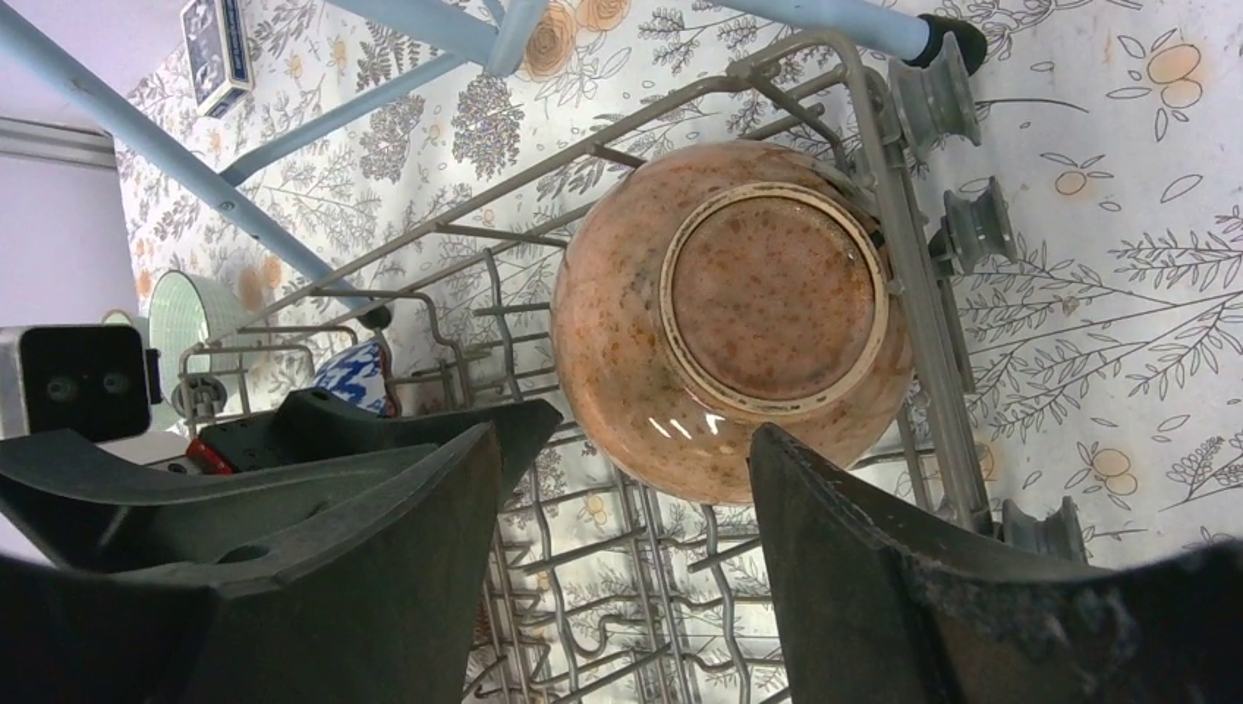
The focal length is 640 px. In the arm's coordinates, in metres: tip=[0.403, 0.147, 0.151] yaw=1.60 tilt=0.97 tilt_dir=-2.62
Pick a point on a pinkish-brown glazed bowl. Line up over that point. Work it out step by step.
Pinkish-brown glazed bowl: at (732, 329)
Going straight down, the gripper lands at: (696, 417)
Gap right in the image ~ 0.009 m
Gap up in the image ~ 0.025 m
Image right, in the arm's axes = (cos(yaw), sin(yaw)) = (cos(1.60), sin(1.60)) = (-0.029, 1.000)
Image up, in the arm's axes = (-sin(yaw), cos(yaw)) = (-1.000, -0.029)
Move = gap right * image right + gap up * image up = 0.009 * (-0.029, 1.000) + 0.025 * (-1.000, -0.029) = (-0.025, 0.008) m
Target = tip + move = (0.403, 0.147) + (-0.025, 0.008) = (0.378, 0.155) m
Length of the move = sqrt((-0.025)**2 + 0.008**2) = 0.026 m
Already lined up (within 0.02 m)? 0.026 >= 0.02, so no
